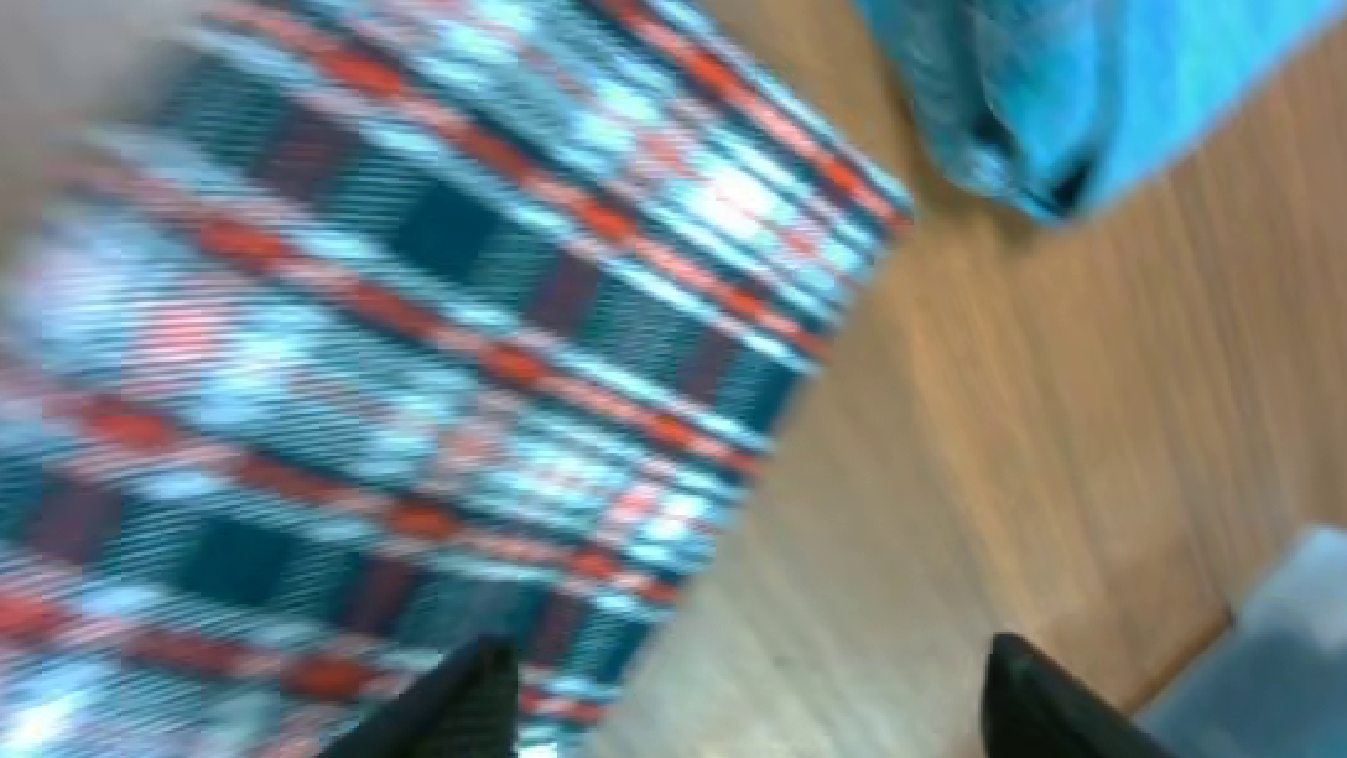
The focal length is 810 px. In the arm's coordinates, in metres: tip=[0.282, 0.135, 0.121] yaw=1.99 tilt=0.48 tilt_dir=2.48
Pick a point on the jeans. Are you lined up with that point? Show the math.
Jeans: pixel (1078, 53)
Going straight down, the gripper lands at: (576, 450)
Error right in the image ≈ 0.132 m
Error up in the image ≈ 0.091 m
Image right, in the arm's axes = (cos(yaw), sin(yaw)) = (cos(1.99), sin(1.99)) = (-0.407, 0.913)
Image up, in the arm's axes = (-sin(yaw), cos(yaw)) = (-0.913, -0.407)
Move = error right × image right + error up × image up = 0.132 × (-0.407, 0.913) + 0.091 × (-0.913, -0.407) = (-0.137, 0.083) m
New position = tip + move = (0.282, 0.135) + (-0.137, 0.083) = (0.145, 0.218) m
Distance to move = √((-0.137)² + 0.083²) = 0.160 m
Lined up (within 0.02 m)? 0.160 ≥ 0.02, so no
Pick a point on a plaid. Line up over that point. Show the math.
Plaid: pixel (362, 340)
Going straight down, the gripper lands at: (576, 450)
Error right in the image ≈ -0.040 m
Error up in the image ≈ 0.028 m
Image right, in the arm's axes = (cos(yaw), sin(yaw)) = (cos(1.99), sin(1.99)) = (-0.407, 0.913)
Image up, in the arm's axes = (-sin(yaw), cos(yaw)) = (-0.913, -0.407)
Move = error right × image right + error up × image up = -0.040 × (-0.407, 0.913) + 0.028 × (-0.913, -0.407) = (-0.009, -0.048) m
New position = tip + move = (0.282, 0.135) + (-0.009, -0.048) = (0.273, 0.087) m
Distance to move = √((-0.009)² + (-0.048)²) = 0.049 m
Already lined up (within 0.02 m)? 0.049 ≥ 0.02, so no
